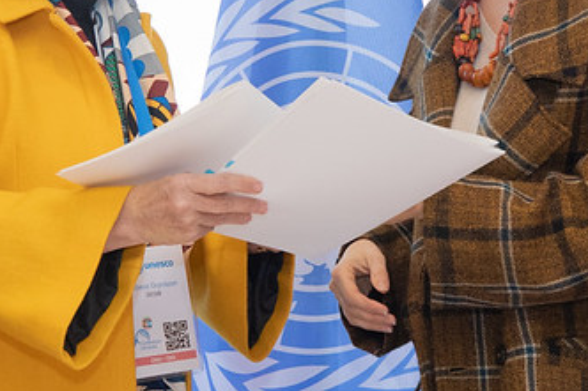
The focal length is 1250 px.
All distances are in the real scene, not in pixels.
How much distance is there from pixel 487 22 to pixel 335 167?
2.08 feet

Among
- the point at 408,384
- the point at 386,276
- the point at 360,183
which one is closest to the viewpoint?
the point at 360,183

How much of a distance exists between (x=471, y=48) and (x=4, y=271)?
842 mm

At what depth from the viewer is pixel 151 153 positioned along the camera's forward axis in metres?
1.57

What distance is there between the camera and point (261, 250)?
207 centimetres

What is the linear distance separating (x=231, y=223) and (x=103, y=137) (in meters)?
0.31

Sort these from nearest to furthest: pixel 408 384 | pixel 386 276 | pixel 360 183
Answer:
pixel 360 183, pixel 386 276, pixel 408 384

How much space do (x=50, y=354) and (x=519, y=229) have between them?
658mm

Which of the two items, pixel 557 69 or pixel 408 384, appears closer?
pixel 557 69

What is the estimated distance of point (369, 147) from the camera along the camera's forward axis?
1.48m

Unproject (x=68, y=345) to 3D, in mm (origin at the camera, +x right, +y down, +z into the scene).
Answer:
(-289, 193, 1632)

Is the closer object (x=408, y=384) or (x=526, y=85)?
(x=526, y=85)

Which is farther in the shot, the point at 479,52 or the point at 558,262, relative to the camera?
the point at 479,52

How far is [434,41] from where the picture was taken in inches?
81.2

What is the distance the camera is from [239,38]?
2.89 meters

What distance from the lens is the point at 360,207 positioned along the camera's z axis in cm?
166

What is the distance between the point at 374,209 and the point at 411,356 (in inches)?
48.1

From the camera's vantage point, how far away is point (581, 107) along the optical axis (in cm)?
180

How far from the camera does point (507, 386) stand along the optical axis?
1728 millimetres

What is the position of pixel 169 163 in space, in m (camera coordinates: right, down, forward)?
(-0.16, -0.04, 1.64)

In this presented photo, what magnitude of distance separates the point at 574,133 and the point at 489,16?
324 mm

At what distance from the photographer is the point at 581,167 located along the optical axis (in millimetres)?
1712

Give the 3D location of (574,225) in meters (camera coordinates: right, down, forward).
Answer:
(0.38, 0.04, 1.66)
